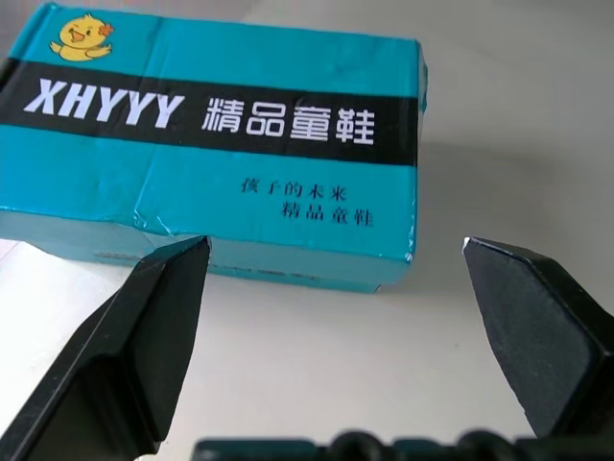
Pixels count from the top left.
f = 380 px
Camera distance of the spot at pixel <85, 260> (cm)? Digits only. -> 20.5
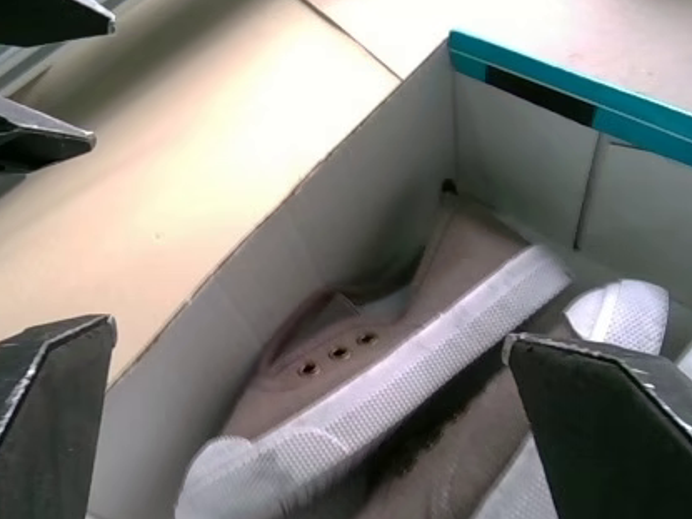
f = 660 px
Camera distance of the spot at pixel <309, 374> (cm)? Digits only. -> 24.1
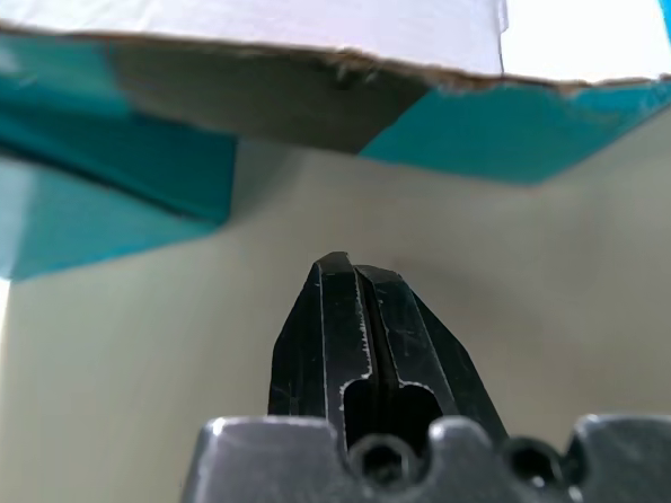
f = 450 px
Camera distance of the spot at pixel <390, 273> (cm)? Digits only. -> 8.1
